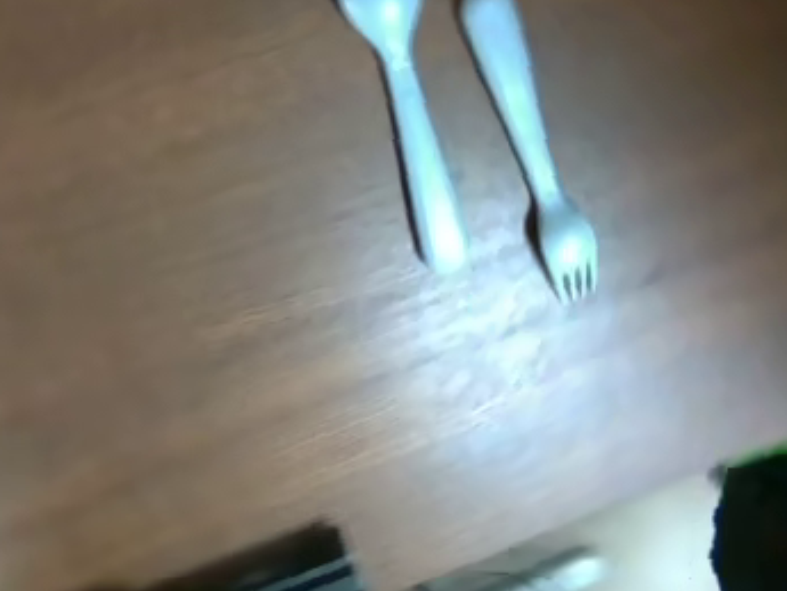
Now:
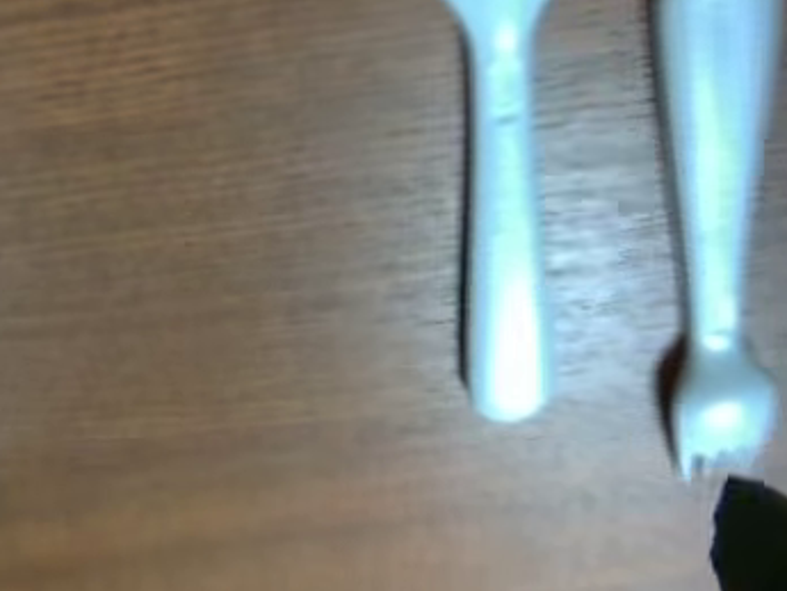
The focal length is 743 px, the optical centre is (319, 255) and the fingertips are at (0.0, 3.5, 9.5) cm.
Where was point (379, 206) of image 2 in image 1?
[351, 155]
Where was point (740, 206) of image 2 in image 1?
[535, 117]
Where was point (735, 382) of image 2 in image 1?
[569, 223]
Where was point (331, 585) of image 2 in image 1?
[374, 429]
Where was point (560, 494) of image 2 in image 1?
[496, 325]
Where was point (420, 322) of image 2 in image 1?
[386, 222]
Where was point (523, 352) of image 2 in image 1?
[450, 229]
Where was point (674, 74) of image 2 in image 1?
[481, 55]
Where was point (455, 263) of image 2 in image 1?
[398, 181]
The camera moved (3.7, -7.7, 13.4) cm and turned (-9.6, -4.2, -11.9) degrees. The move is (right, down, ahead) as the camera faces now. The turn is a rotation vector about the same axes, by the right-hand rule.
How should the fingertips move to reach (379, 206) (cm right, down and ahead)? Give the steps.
Match in image 1: (351, 155)
Lens distortion: small
Corrected for the turn = (351, 155) rotated by (9.6, 4.2, 11.9) degrees = (442, 39)
Shift in y = 39 - 206 = -167 px
Pixels from centre = 39 - 255 = -216 px
Depth = (focal length × move down - pixels from centre × move ahead) / shift = (743 × (-7.7) - (-216) × 13.4) / (-167) = (-5721.1 - (-2894.4)) / (-167) = -2826.7 / (-167) = 16.9 cm
Right of the camera = (x - centre x) × depth / focal length = (379 - 319) × 16.9 / 743 = 1.4 cm
Down from the camera = (y - centre y) × depth / focal length = (206 - 255) × 16.9 / 743 = -1.1 cm
From the fingertips = (right, down, depth) - fingertips = (1.4, -1.1, 16.9) - (0.0, 3.5, 9.5) = (1.4, -4.6, 7.4) cm
Would closing now pinch that exact spot? no
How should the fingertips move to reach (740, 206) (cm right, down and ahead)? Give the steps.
Match in image 1: (535, 117)
Lens distortion: small
Corrected for the turn = (535, 117) rotated by (9.6, 4.2, 11.9) degrees = (645, 36)
Shift in y = 36 - 206 = -170 px
Pixels from centre = 36 - 255 = -219 px
Depth = (focal length × move down - pixels from centre × move ahead) / shift = (743 × (-7.7) - (-219) × 13.4) / (-170) = (-5721.1 - (-2934.6)) / (-170) = -2786.5 / (-170) = 16.4 cm
Right of the camera = (x - centre x) × depth / focal length = (740 - 319) × 16.4 / 743 = 9.3 cm
Down from the camera = (y - centre y) × depth / focal length = (206 - 255) × 16.4 / 743 = -1.1 cm
From the fingertips = (right, down, depth) - fingertips = (9.3, -1.1, 16.4) - (0.0, 3.5, 9.5) = (9.3, -4.6, 6.9) cm
Would closing now pinch that exact spot? no
